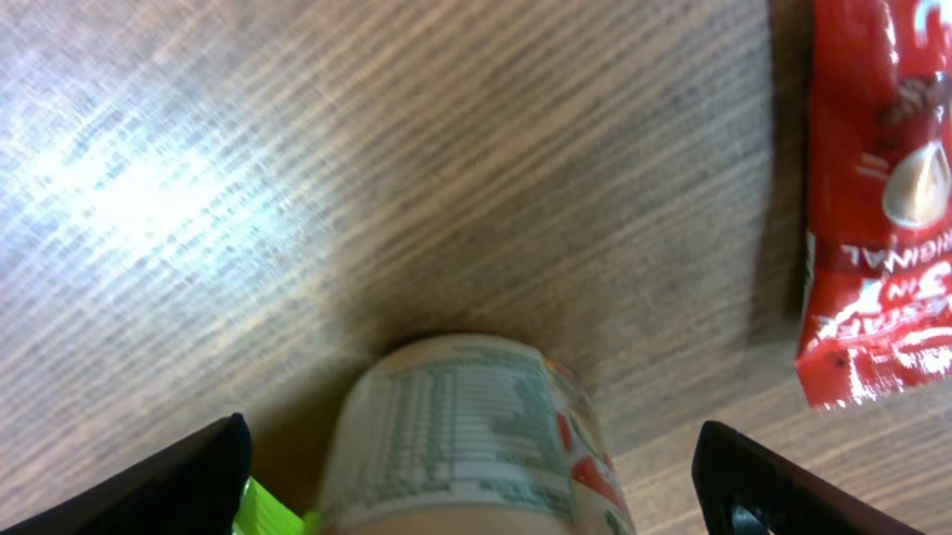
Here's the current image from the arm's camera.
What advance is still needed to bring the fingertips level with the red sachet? 1.5 centimetres
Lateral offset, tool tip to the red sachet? 8.5 centimetres to the right
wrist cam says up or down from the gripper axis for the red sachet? up
